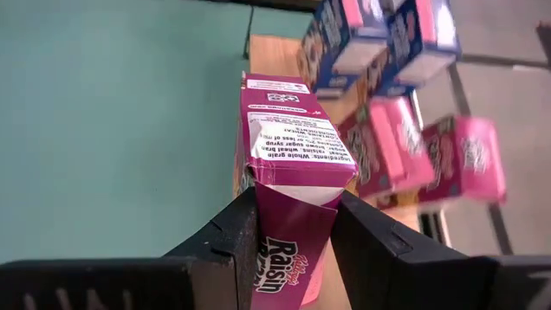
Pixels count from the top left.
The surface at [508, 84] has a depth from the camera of 68 in.
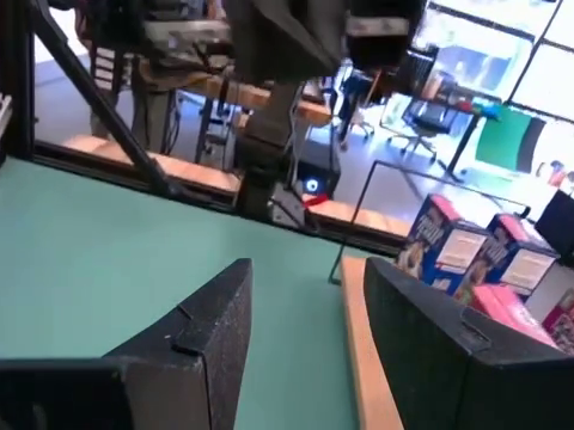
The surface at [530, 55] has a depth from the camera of 138 in.
